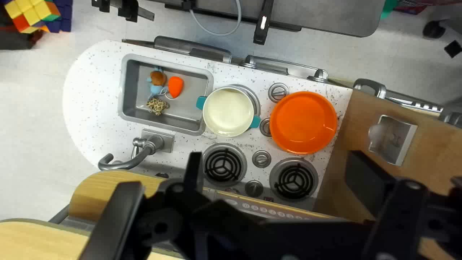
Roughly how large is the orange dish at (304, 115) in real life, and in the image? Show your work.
True size ≈ 16.2 cm
Opposite edges: (269, 122), (337, 122)
Size in pixels = 337 - 269 = 68 px
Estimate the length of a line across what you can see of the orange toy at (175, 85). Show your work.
True size ≈ 6.0 cm
Opposite edges: (175, 76), (175, 98)
Size in pixels = 98 - 76 = 22 px
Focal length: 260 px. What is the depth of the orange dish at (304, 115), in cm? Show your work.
Depth = focal length × true size / size in pixels = 260 × 16.2 / 68 = 61.9 cm
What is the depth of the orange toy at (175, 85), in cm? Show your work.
Depth = focal length × true size / size in pixels = 260 × 6.0 / 22 = 70.9 cm
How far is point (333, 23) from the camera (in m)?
0.420
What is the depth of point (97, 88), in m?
0.738
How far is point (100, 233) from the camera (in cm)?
8.1
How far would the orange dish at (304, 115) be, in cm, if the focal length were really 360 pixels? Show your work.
Depth = focal length × true size / size in pixels = 360 × 16.2 / 68 = 85.8 cm
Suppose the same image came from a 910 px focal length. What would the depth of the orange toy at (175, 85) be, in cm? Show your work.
Depth = focal length × true size / size in pixels = 910 × 6.0 / 22 = 248.2 cm
